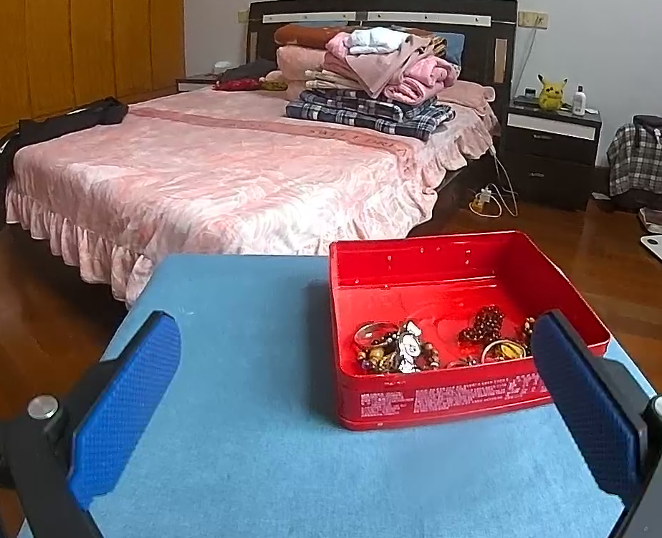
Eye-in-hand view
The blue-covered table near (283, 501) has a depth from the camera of 30 centimeters.
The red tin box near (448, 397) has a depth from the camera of 34 centimeters.
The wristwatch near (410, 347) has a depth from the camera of 42 centimeters.
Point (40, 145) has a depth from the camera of 135 centimeters.
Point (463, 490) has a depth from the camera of 30 centimeters.
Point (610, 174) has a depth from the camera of 188 centimeters.
